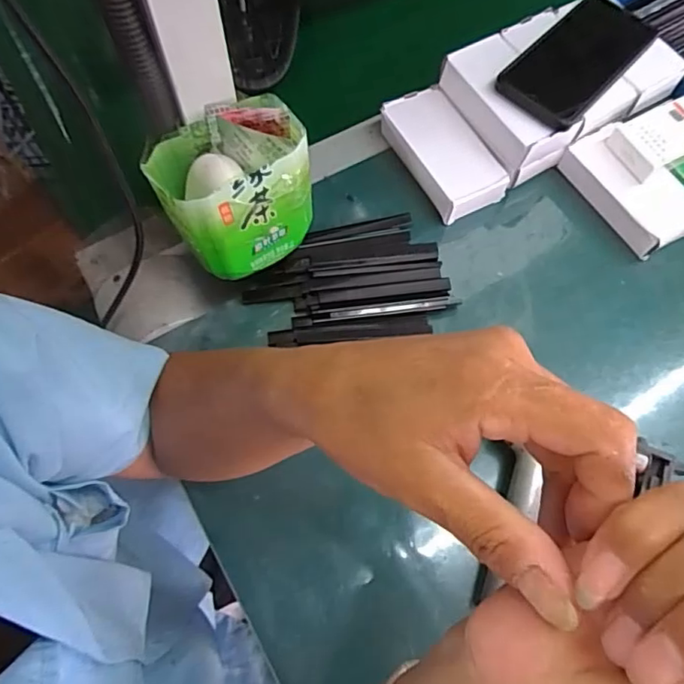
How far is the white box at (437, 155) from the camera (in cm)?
51.6
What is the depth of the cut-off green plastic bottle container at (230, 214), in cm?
40.6
